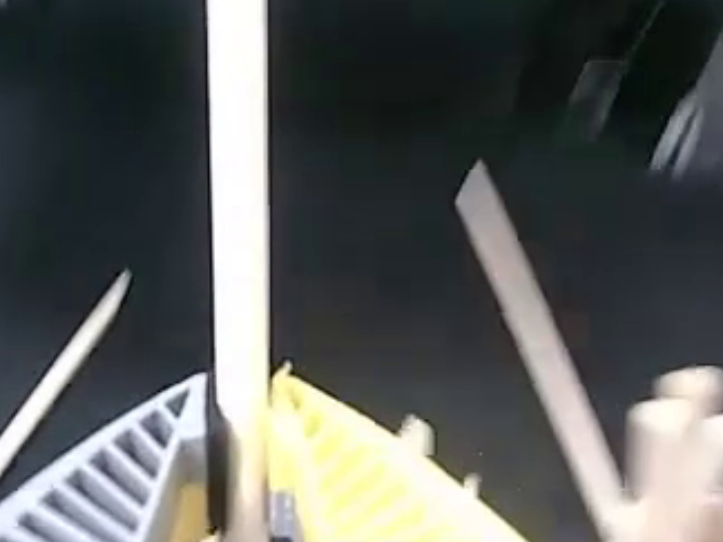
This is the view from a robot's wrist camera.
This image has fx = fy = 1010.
What is the depth separation between the single chopstick at x=239, y=108 and pixel x=572, y=478, the farther of the two? I need it in centimetres. Digits only. -> 24.9
